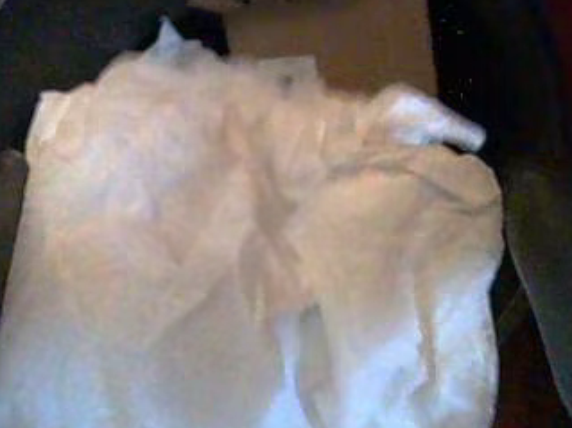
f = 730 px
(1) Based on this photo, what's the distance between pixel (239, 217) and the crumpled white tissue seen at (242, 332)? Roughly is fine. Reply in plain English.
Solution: A straight line from pixel (239, 217) to the crumpled white tissue seen at (242, 332) would be 16 millimetres long.
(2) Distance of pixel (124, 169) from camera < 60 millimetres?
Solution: no
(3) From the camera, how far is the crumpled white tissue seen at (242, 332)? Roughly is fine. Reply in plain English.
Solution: The range from the camera to the crumpled white tissue seen at (242, 332) is 92 millimetres.
